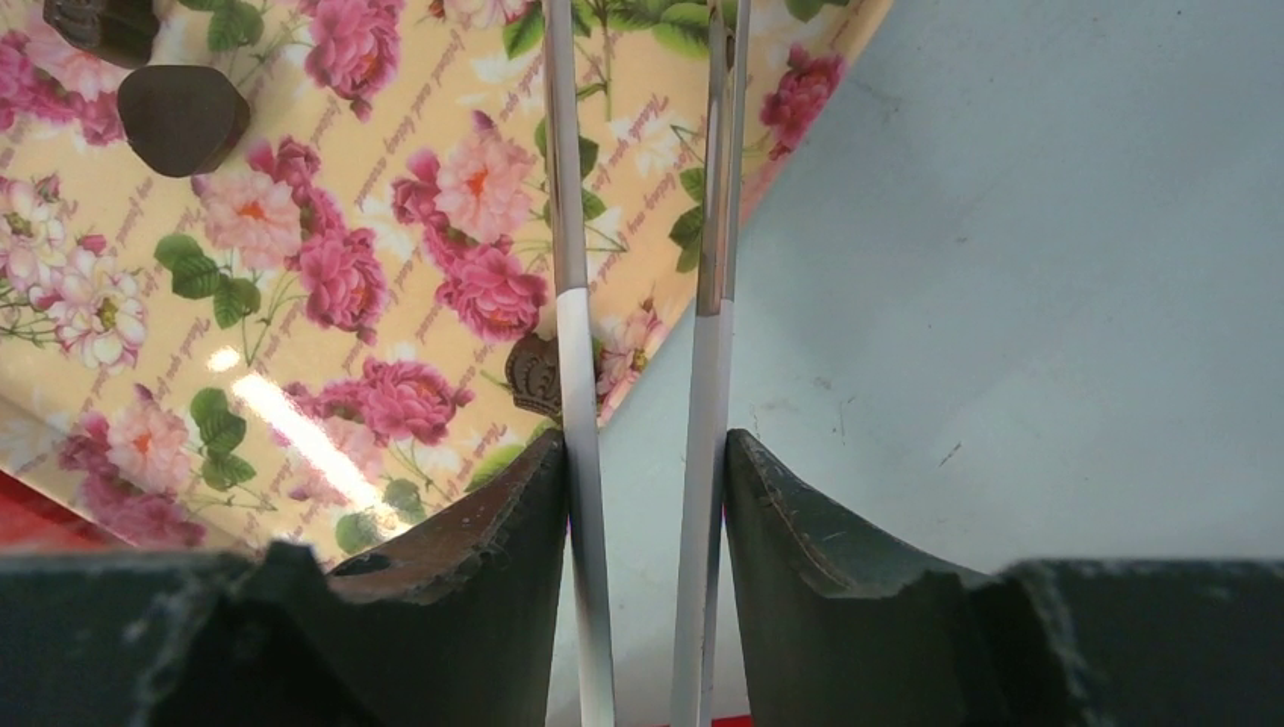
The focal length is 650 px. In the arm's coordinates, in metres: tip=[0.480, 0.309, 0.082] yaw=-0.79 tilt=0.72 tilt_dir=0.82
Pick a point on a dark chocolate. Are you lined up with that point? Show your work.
Dark chocolate: at (109, 29)
Going straight down, the gripper lands at: (653, 384)
Error right in the picture ~ -0.155 m
Error up in the picture ~ 0.107 m
Picture right, in the arm's axes = (cos(yaw), sin(yaw)) = (cos(-0.79), sin(-0.79)) = (0.704, -0.710)
Picture up, in the arm's axes = (-sin(yaw), cos(yaw)) = (0.710, 0.704)
Move = error right * picture right + error up * picture up = -0.155 * (0.704, -0.710) + 0.107 * (0.710, 0.704) = (-0.033, 0.185) m
Goal = tip + move = (0.480, 0.309) + (-0.033, 0.185) = (0.447, 0.494) m
Distance to move = sqrt((-0.033)**2 + 0.185**2) = 0.188 m
Lined up (within 0.02 m)? 0.188 >= 0.02, so no
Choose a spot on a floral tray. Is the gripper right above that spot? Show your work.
Floral tray: at (270, 311)
Going straight down, the gripper lands at: (653, 384)
Error right in the picture ~ -0.125 m
Error up in the picture ~ 0.026 m
Picture right, in the arm's axes = (cos(yaw), sin(yaw)) = (cos(-0.79), sin(-0.79)) = (0.704, -0.710)
Picture up, in the arm's axes = (-sin(yaw), cos(yaw)) = (0.710, 0.704)
Move = error right * picture right + error up * picture up = -0.125 * (0.704, -0.710) + 0.026 * (0.710, 0.704) = (-0.070, 0.107) m
Goal = tip + move = (0.480, 0.309) + (-0.070, 0.107) = (0.410, 0.416) m
Distance to move = sqrt((-0.070)**2 + 0.107**2) = 0.128 m
Lined up (within 0.02 m)? 0.128 >= 0.02, so no
